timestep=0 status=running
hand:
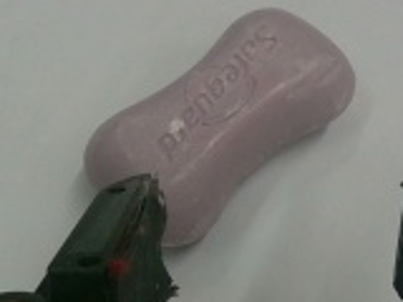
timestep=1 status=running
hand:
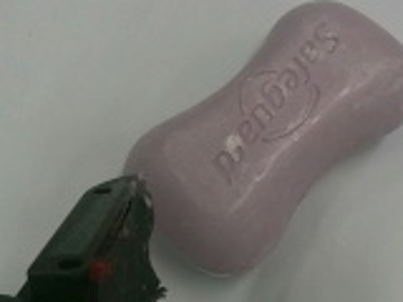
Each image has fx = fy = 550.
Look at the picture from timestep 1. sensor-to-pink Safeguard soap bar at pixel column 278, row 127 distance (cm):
15.0
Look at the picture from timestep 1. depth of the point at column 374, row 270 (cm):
16.0
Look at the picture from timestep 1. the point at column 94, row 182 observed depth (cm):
18.2
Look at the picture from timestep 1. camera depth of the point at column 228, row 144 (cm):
14.8
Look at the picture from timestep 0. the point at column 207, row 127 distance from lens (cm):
16.9
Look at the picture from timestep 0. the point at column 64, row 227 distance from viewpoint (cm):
19.1
